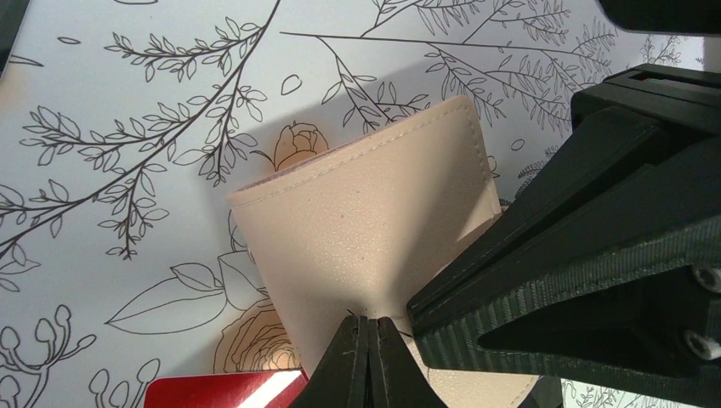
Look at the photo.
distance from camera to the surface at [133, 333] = 0.086 meters
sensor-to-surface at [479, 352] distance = 0.092 meters
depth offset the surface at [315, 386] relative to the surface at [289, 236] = -0.026 meters
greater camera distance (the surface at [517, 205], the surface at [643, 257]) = the surface at [517, 205]
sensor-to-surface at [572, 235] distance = 0.079 meters
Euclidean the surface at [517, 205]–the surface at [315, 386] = 0.067 meters
